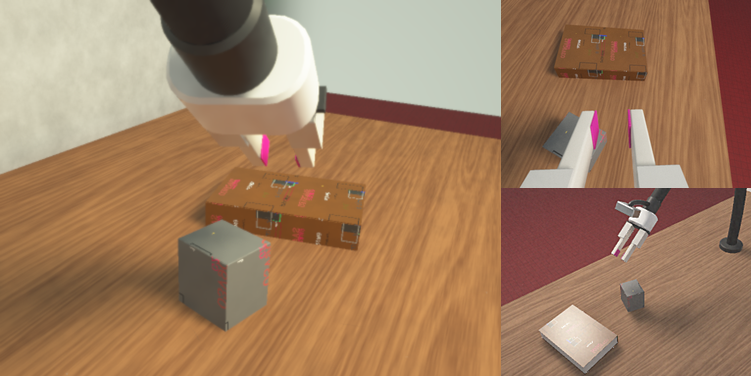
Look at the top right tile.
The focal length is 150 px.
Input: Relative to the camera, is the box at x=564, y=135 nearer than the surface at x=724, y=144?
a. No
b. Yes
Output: b
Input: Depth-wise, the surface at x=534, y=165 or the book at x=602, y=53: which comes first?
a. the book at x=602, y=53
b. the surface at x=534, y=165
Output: b
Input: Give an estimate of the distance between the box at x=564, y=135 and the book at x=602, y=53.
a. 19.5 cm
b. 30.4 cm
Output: a
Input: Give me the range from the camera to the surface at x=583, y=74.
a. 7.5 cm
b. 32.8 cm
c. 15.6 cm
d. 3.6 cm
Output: b
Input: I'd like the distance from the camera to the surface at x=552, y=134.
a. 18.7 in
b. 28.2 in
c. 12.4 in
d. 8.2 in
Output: d
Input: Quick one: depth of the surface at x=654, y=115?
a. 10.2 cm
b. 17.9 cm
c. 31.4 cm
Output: c
